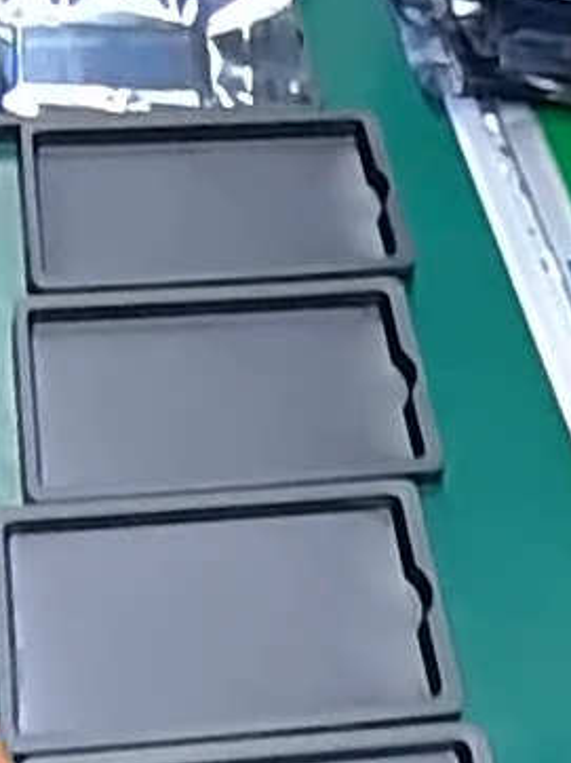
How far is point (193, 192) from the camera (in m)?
0.59
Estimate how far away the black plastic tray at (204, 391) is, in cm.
55.5
